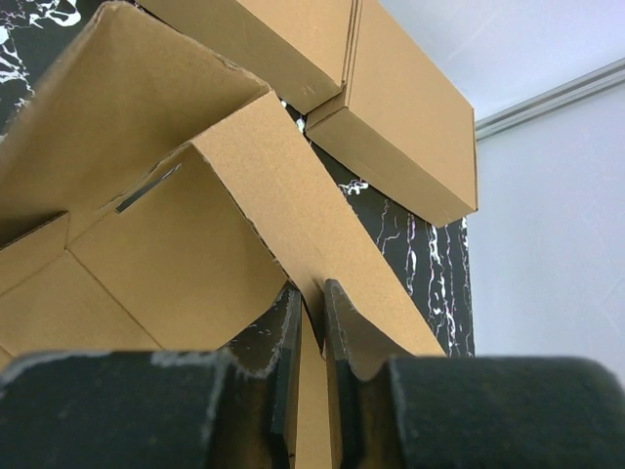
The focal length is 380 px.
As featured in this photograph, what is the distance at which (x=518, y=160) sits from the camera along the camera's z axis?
25.89 inches

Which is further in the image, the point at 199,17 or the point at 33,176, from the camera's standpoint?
the point at 199,17

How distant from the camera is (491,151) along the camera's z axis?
2.294 ft

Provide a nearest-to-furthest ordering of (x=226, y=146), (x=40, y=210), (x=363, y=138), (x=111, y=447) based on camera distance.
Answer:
(x=111, y=447)
(x=226, y=146)
(x=40, y=210)
(x=363, y=138)

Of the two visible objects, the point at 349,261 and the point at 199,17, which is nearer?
the point at 349,261

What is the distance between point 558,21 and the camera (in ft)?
1.678

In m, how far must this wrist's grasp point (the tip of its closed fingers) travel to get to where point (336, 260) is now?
0.015

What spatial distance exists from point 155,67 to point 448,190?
410 mm

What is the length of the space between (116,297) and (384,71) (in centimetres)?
35.4

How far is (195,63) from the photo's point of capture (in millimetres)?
132

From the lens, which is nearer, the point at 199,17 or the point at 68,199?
the point at 68,199

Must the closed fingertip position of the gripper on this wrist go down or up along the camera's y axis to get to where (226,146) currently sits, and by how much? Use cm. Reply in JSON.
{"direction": "up", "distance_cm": 4.9}

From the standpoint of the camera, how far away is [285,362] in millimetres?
77

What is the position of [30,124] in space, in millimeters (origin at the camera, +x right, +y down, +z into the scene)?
(-99, -39, 131)

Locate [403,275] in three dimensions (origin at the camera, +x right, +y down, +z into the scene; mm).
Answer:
(109, 45, 479)

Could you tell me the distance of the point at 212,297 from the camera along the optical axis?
0.749 feet

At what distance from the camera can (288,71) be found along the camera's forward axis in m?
0.361

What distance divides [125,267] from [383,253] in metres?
0.299

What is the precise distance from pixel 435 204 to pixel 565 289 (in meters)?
0.242

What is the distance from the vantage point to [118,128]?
0.152m

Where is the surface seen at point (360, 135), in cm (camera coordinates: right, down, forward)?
(4.6, -10.8, 39.9)

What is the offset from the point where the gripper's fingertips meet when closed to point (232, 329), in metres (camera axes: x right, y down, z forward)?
(-0.049, 0.036, 0.085)

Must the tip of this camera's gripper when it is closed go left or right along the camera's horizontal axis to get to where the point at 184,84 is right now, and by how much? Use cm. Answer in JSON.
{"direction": "left", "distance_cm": 4.7}

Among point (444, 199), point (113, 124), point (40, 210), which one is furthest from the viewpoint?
point (444, 199)

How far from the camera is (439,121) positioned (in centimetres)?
49.5

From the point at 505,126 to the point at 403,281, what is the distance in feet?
1.329

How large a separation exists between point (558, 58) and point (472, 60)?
0.410 feet
